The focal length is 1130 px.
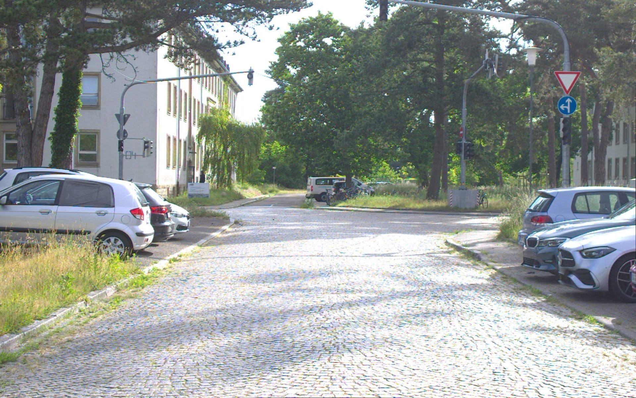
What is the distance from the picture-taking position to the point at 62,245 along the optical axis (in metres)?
16.9

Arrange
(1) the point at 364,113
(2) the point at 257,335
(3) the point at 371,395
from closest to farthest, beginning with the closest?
(3) the point at 371,395 → (2) the point at 257,335 → (1) the point at 364,113

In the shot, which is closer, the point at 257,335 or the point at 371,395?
the point at 371,395

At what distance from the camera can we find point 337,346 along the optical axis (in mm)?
10497

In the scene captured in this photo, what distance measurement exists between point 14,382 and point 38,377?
194mm

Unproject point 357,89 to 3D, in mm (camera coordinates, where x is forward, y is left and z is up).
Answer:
(74415, -2738, 6865)

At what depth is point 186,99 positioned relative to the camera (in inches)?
3046

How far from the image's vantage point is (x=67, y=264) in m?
16.7

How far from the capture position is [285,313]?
512 inches

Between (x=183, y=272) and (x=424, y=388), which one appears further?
(x=183, y=272)

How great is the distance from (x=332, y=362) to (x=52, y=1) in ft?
98.5

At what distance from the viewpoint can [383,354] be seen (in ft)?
33.0

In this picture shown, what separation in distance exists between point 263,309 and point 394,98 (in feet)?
165

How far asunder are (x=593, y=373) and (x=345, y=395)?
258 cm

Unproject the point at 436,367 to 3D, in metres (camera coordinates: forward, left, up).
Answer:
(9.62, -1.02, -1.45)

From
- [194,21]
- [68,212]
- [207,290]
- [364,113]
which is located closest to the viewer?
[207,290]

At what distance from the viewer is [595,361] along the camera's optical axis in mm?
10396

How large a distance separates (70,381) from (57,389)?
37 centimetres

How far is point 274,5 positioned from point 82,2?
6.39 metres

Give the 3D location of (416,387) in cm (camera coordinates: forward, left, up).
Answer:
(865, -77, -146)

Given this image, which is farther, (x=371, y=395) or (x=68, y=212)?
(x=68, y=212)

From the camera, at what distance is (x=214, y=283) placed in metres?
17.1

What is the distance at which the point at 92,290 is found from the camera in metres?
14.4
